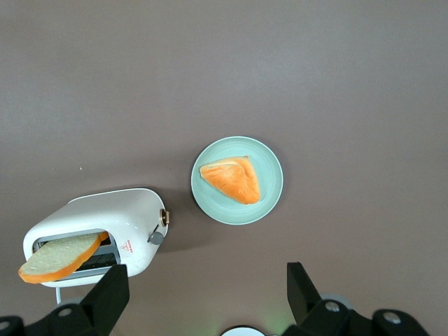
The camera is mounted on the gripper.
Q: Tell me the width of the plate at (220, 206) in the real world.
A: approx. 0.202 m
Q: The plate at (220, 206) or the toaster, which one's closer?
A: the toaster
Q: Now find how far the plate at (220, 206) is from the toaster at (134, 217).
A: approx. 0.203 m
